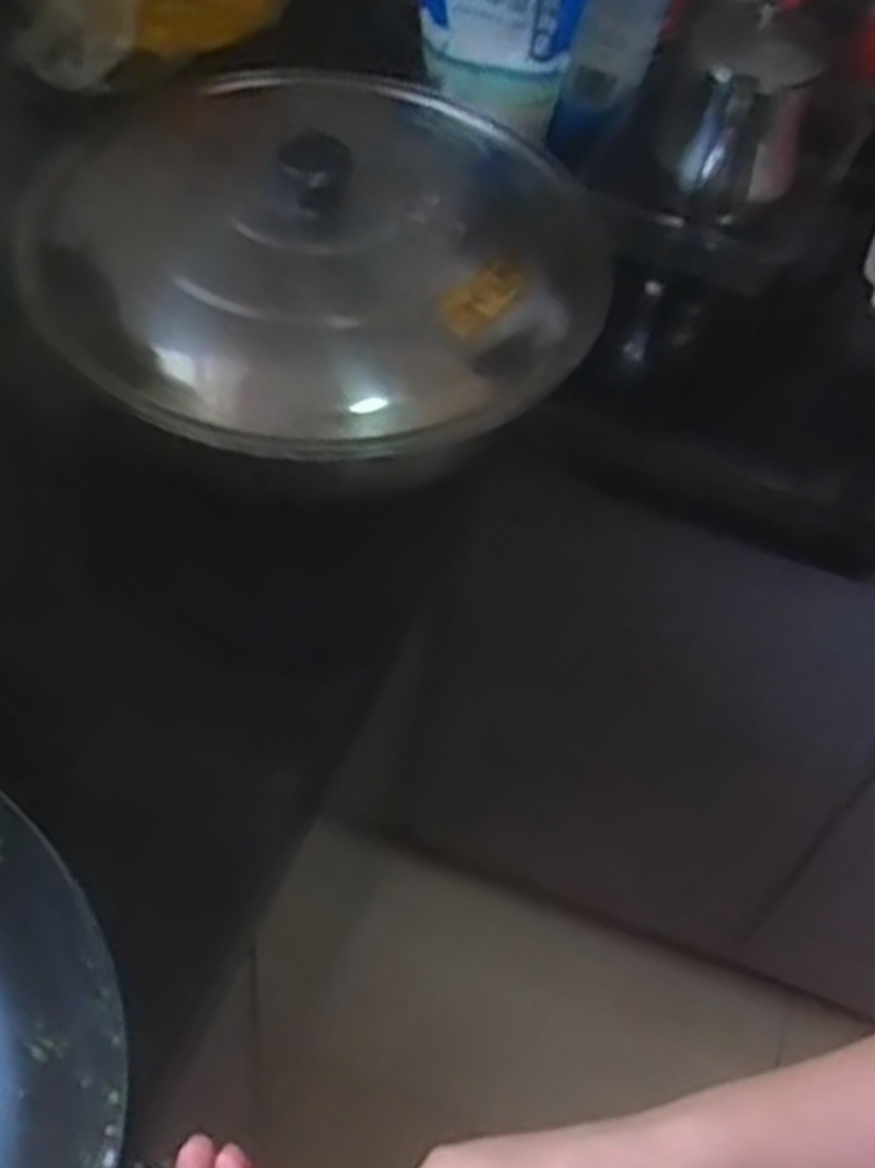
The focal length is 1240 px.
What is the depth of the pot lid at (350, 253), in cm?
69.5
